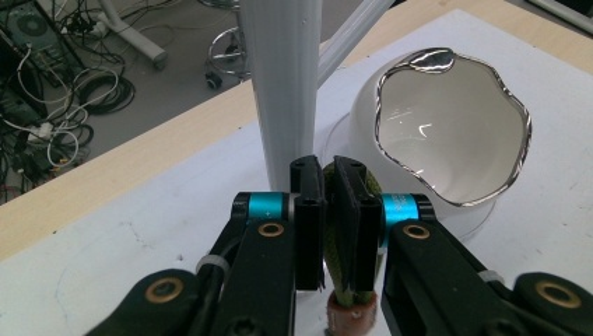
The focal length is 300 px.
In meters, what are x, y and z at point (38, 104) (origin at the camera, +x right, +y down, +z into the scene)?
(-1.017, -0.248, 1.189)

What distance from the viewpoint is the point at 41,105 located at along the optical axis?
120.5cm

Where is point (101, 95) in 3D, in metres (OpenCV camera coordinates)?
(-0.819, -0.300, 1.270)

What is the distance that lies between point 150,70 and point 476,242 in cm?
145.9

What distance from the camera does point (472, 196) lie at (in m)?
0.220

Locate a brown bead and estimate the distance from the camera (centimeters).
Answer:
[353, 315], 8.9 centimeters

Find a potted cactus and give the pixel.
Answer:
(336,252)

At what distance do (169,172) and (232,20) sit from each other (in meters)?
1.505

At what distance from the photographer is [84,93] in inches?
50.24

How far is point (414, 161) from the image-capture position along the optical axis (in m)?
0.242

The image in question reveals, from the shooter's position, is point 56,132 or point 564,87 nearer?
point 564,87

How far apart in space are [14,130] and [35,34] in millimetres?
375

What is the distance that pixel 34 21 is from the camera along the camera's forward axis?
1.120 meters

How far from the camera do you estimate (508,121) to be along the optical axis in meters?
0.237

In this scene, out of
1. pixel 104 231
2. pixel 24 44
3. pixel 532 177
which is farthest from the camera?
pixel 24 44

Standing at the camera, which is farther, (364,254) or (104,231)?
(104,231)

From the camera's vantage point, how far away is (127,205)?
28.7 centimetres

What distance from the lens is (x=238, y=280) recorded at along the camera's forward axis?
2.16 inches

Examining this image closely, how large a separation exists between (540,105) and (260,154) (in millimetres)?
335
